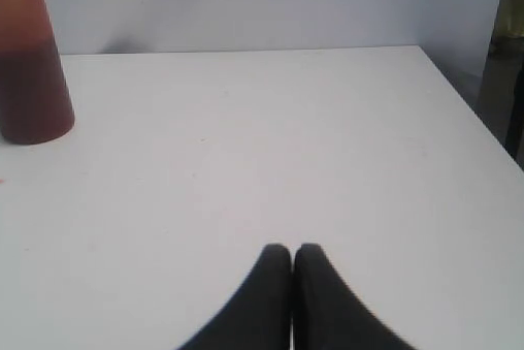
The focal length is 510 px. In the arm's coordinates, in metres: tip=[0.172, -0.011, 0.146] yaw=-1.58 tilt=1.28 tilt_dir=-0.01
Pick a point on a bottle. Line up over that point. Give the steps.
Bottle: pixel (17, 62)
Going straight down, the gripper lands: below the image
Gap right in the image: about -0.237 m
Gap up in the image: about 0.347 m
Image right, in the arm's axes = (cos(yaw), sin(yaw)) = (cos(-1.58), sin(-1.58)) = (-0.009, -1.000)
Image up, in the arm's axes = (-sin(yaw), cos(yaw)) = (1.000, -0.009)
Move = gap right * image right + gap up * image up = -0.237 * (-0.009, -1.000) + 0.347 * (1.000, -0.009) = (0.349, 0.234) m
Goal = tip + move = (0.172, -0.011) + (0.349, 0.234) = (0.521, 0.223) m
Distance to move = sqrt(0.349^2 + 0.234^2) = 0.420 m
Lined up before moving (within 0.02 m)? 0.420 >= 0.02, so no
